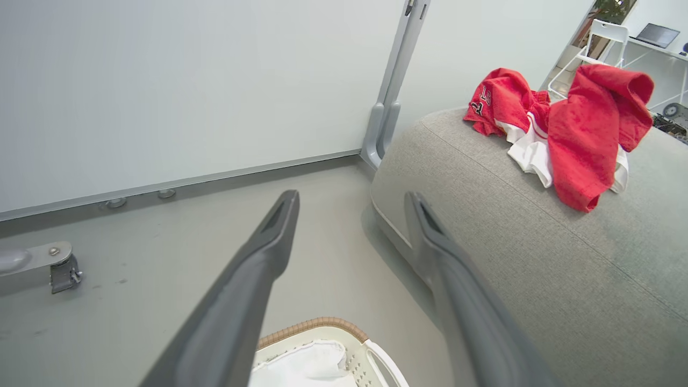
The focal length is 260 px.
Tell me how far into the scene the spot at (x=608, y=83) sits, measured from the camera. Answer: 34.6 centimetres
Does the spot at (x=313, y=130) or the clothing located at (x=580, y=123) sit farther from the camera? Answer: the spot at (x=313, y=130)
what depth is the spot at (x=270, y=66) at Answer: 53.1 centimetres
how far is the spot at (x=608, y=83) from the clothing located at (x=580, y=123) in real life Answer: 6.8 centimetres
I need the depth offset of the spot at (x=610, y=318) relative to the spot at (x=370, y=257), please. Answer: -33.2 centimetres
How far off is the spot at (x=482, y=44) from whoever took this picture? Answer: 84.1 centimetres
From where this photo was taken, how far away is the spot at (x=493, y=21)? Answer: 79.7 centimetres
